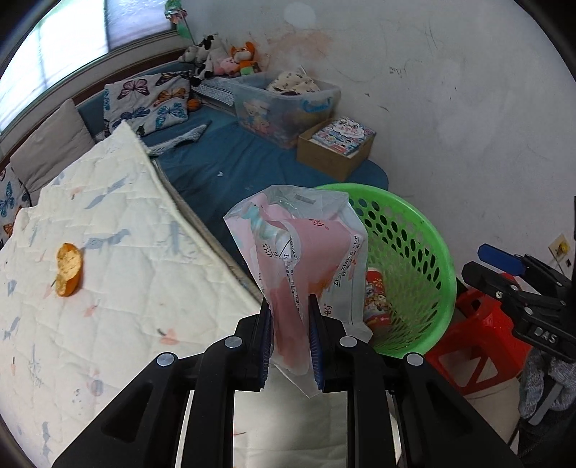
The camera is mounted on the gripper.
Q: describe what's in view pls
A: A black gripper is at a crumpled pink and clear plastic item in front of a green basket, beside a long pale patterned surface, with a blue cushioned seat, a storage bin and soft toys behind.
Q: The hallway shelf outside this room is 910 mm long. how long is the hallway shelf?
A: The hallway shelf is 910 mm long.
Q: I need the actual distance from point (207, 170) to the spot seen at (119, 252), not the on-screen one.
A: 0.630 m
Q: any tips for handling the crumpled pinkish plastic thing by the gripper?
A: Pinch a fold gently, avoid snagging
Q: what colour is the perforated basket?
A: Bright green
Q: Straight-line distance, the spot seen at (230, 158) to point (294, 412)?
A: 0.835 m
